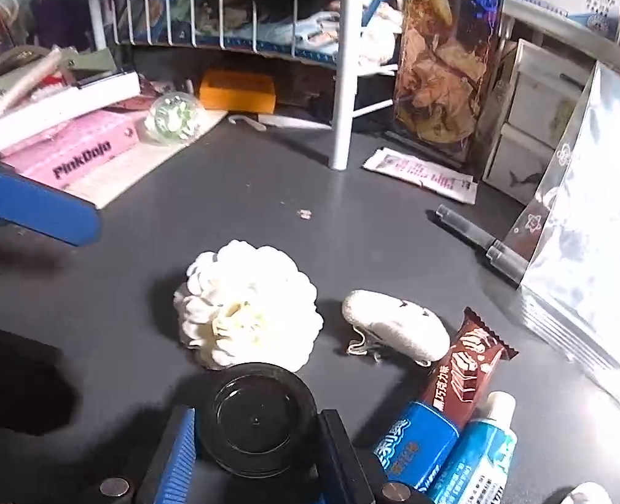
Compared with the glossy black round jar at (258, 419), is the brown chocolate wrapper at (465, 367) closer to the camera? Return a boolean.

False

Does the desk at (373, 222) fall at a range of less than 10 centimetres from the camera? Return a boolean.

False

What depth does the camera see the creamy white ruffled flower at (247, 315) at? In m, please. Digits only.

0.132

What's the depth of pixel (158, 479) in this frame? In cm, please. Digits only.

6.9

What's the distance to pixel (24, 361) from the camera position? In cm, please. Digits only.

13.4

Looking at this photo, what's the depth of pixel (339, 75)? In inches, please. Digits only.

9.0

